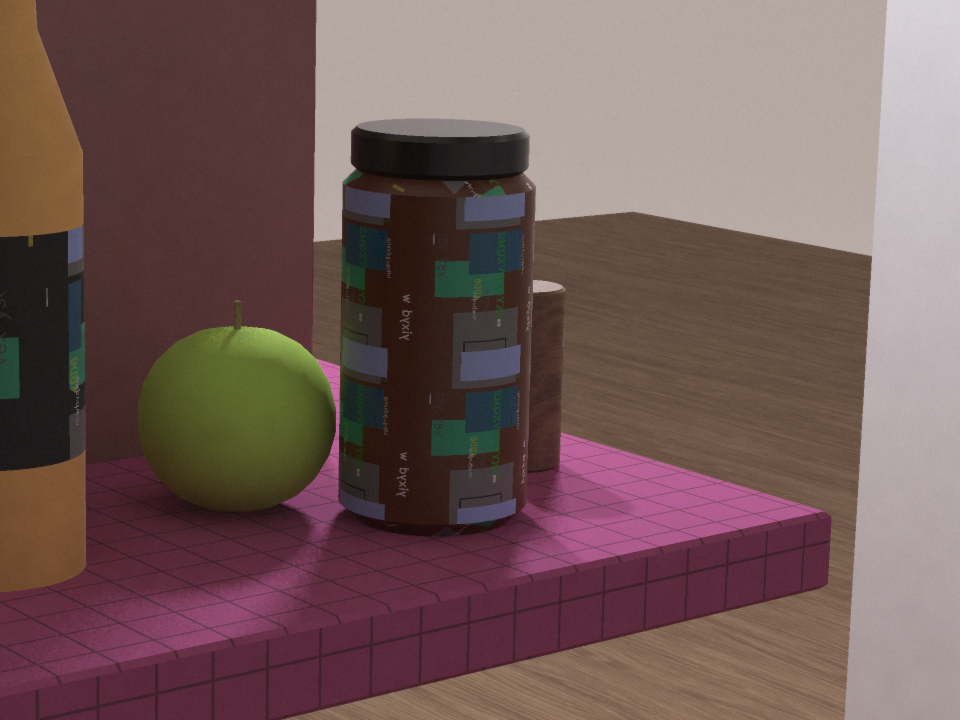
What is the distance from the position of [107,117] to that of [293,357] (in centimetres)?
13.2

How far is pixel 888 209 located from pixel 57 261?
1640 millimetres

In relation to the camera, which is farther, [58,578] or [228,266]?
[228,266]

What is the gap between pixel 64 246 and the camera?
0.758m

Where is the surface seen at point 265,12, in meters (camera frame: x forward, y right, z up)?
(0.950, -0.085, 0.138)

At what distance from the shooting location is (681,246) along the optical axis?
6688mm

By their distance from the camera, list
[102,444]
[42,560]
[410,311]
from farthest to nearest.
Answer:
[102,444] → [410,311] → [42,560]

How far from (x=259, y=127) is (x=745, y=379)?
13.294 ft

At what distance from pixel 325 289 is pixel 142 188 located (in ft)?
16.253

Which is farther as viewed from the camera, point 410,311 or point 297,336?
point 297,336

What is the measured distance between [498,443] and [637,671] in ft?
7.667

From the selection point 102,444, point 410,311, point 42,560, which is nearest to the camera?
point 42,560

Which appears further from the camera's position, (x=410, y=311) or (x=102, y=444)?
(x=102, y=444)

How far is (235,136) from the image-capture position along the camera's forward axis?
0.950 m

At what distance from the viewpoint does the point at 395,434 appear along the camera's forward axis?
830mm

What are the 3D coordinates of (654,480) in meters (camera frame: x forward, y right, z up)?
(0.927, 0.068, -0.047)

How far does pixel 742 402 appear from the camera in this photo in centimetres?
474.1

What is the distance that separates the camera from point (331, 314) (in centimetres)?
554.9

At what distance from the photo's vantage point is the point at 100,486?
89.7 cm

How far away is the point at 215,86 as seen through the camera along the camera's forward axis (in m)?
0.940

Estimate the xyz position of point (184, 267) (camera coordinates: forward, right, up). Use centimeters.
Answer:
(94.4, -11.7, 3.7)

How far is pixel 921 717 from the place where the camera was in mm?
2342

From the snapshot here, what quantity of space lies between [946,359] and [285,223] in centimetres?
139.7
